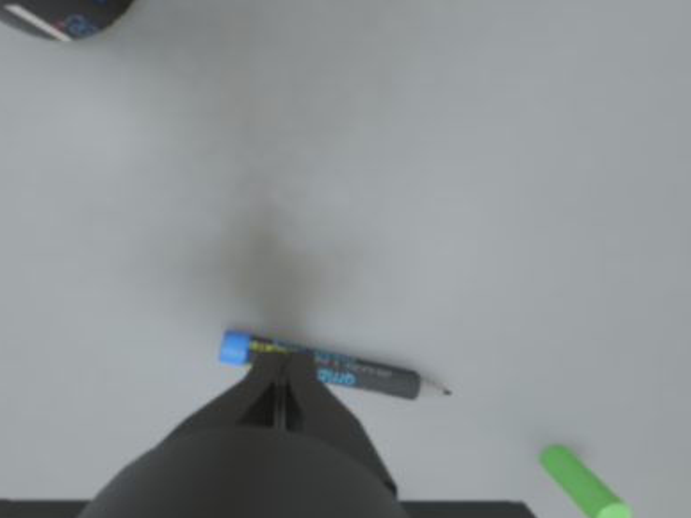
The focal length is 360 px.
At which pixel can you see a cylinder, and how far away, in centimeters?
[585, 488], 21.3 centimeters

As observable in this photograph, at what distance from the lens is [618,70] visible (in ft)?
0.61

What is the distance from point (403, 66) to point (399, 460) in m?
0.21

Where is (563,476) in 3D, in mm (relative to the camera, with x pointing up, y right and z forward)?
(-127, 125, 225)

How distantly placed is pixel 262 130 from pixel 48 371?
159 mm

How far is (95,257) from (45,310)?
1.47 inches

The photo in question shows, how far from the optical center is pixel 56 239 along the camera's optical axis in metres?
0.15

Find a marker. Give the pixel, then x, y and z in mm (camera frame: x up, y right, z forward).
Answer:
[335, 367], at (-55, -6, 182)

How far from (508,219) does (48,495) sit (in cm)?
29.1

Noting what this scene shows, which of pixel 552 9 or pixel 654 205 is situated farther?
pixel 654 205

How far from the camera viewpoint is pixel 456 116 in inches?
6.96

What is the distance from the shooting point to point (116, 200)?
154 mm

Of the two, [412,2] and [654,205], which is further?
[654,205]

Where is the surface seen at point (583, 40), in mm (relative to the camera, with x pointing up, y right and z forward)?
(98, 105, 180)

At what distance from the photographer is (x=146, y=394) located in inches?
7.09

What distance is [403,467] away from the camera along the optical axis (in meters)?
0.23

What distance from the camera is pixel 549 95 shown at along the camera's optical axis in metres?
0.18

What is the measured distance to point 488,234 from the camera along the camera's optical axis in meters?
0.20
